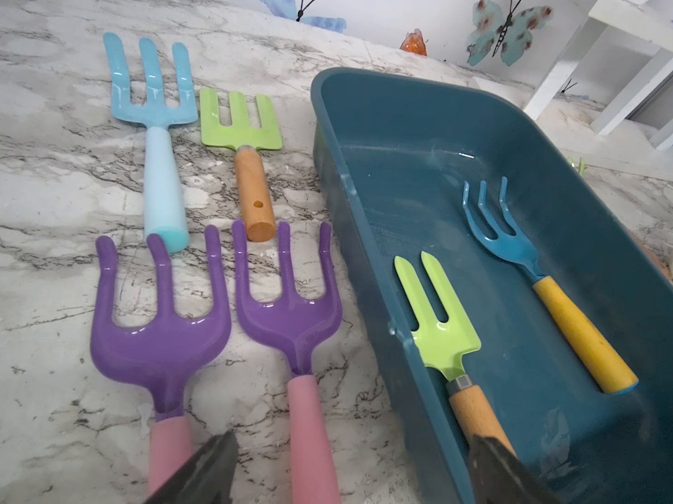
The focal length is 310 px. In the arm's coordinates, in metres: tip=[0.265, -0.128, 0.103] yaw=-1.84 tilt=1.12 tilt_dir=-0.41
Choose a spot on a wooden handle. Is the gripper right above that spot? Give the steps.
Wooden handle: pixel (478, 414)
Where the gripper would land: (309, 471)
Gap right in the image ≈ 0.101 m
Gap up in the image ≈ 0.030 m
Image right, in the arm's axes = (cos(yaw), sin(yaw)) = (cos(-1.84), sin(-1.84)) = (-0.266, -0.964)
Image up, in the arm's axes = (-sin(yaw), cos(yaw)) = (0.964, -0.266)
Move = gap right × image right + gap up × image up = 0.101 × (-0.266, -0.964) + 0.030 × (0.964, -0.266) = (0.002, -0.105) m
Goal = tip + move = (0.265, -0.128) + (0.002, -0.105) = (0.267, -0.233) m
Length of the move = √(0.002² + (-0.105)²) = 0.105 m
Lined up (within 0.02 m)? 0.105 ≥ 0.02, so no
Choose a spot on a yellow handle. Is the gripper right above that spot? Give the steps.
Yellow handle: pixel (583, 333)
Where the gripper would land: (309, 471)
Gap right in the image ≈ 0.215 m
Gap up in the image ≈ 0.094 m
Image right, in the arm's axes = (cos(yaw), sin(yaw)) = (cos(-1.84), sin(-1.84)) = (-0.266, -0.964)
Image up, in the arm's axes = (-sin(yaw), cos(yaw)) = (0.964, -0.266)
Move = gap right × image right + gap up × image up = 0.215 × (-0.266, -0.964) + 0.094 × (0.964, -0.266) = (0.033, -0.232) m
Goal = tip + move = (0.265, -0.128) + (0.033, -0.232) = (0.298, -0.360) m
Length of the move = √(0.033² + (-0.232)²) = 0.234 m
Lined up (within 0.02 m)? 0.234 ≥ 0.02, so no
